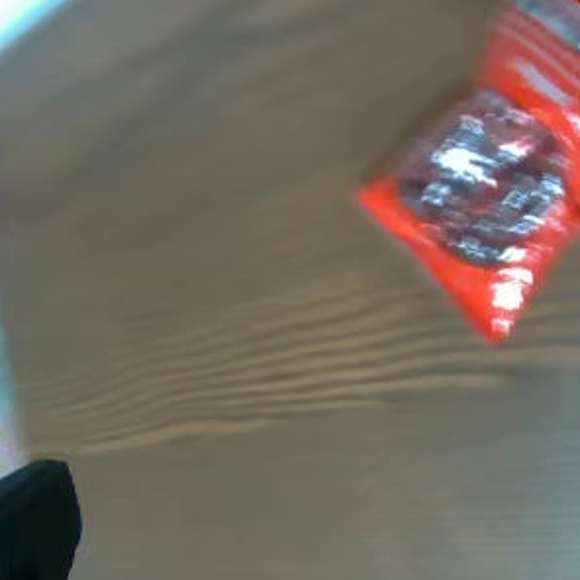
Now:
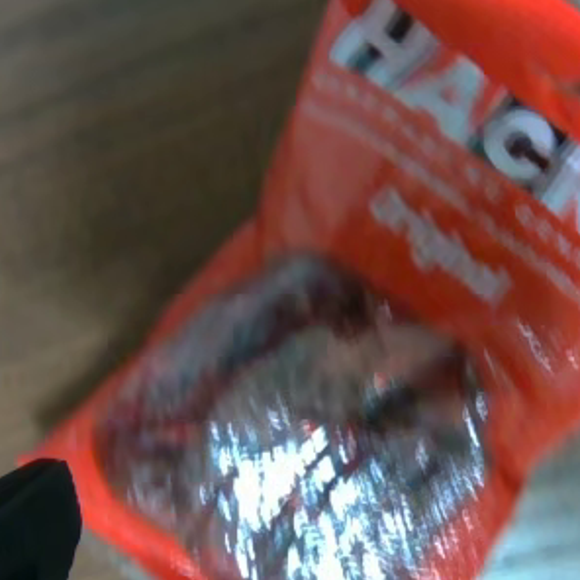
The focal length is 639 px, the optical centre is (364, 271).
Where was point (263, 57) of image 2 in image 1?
[477, 4]
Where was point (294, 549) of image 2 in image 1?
[463, 226]
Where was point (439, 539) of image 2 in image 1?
[530, 229]
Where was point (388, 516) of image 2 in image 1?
[506, 214]
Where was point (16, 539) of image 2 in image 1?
on the gripper
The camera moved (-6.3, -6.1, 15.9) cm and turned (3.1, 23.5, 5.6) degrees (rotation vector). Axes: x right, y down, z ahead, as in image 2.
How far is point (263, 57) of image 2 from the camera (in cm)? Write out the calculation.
Match in image 1: (477, 4)
Lens distortion: small
Corrected for the turn = (477, 4) rotated by (-3.1, -23.5, -5.6) degrees = (186, 42)
Parallax in x = 186 − 263 = -77 px
Pixels from centre = 186 − 364 = -178 px
Depth = (focal length × move right − pixels from centre × move ahead) / parallax = (639 × (-6.3) − (-178) × 15.9) / (-77) = (-4025.7 − (-2830.2)) / (-77) = -1195.5 / (-77) = 15.5 cm
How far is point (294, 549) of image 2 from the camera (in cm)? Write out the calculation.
Match in image 1: (463, 226)
Lens distortion: small
Corrected for the turn = (463, 226) rotated by (-3.1, -23.5, -5.6) degrees = (194, 264)
Parallax in y = 264 − 549 = -285 px
Pixels from centre = 264 − 271 = -7 px
Depth = (focal length × move down − pixels from centre × move ahead) / parallax = (639 × (-6.1) − (-7) × 15.9) / (-285) = (-3897.9 − (-111.3)) / (-285) = -3786.6 / (-285) = 13.3 cm
